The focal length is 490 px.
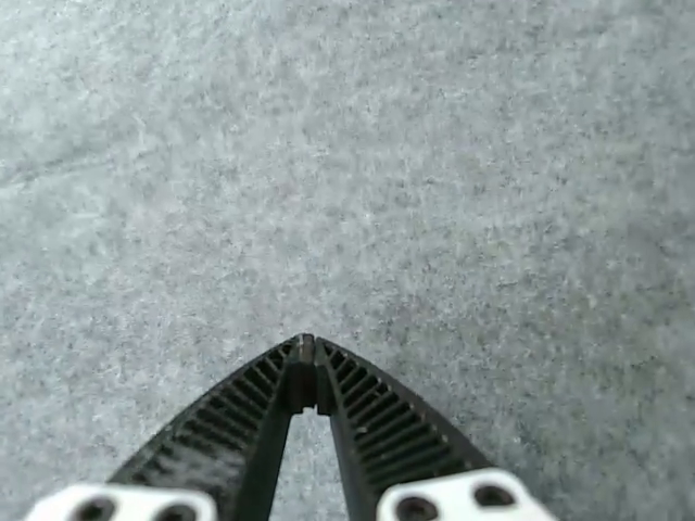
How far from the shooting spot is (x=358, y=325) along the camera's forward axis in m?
0.155

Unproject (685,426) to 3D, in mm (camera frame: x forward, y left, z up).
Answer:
(124, -89, -43)

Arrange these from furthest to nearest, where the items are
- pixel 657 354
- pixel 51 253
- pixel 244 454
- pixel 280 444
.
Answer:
pixel 51 253 > pixel 657 354 > pixel 280 444 > pixel 244 454

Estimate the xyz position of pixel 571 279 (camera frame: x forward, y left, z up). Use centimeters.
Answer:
(14.1, -6.7, -0.7)

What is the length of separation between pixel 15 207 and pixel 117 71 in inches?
2.90

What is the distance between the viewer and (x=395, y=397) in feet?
0.329

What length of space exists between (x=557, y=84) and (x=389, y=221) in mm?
68

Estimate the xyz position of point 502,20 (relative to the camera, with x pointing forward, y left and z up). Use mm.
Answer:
(169, -57, 80)

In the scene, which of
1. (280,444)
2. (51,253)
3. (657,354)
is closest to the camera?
(280,444)

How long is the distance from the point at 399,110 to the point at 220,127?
2.73 inches

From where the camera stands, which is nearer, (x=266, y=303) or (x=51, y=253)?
(x=266, y=303)

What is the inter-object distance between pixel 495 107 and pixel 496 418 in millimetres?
96

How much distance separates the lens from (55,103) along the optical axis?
0.731ft

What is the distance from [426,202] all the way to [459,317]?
3.8 centimetres

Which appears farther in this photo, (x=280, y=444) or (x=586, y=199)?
(x=586, y=199)

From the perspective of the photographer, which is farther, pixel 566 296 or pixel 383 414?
pixel 566 296

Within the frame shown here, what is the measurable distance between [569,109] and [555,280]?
5.4 cm

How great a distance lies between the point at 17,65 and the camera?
238 millimetres

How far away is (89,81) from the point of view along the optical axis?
22.0cm

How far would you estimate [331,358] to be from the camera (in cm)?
11.7

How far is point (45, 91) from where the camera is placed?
227 millimetres

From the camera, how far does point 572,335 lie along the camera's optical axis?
0.449 ft

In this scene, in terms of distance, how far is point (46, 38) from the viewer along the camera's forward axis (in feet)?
0.776
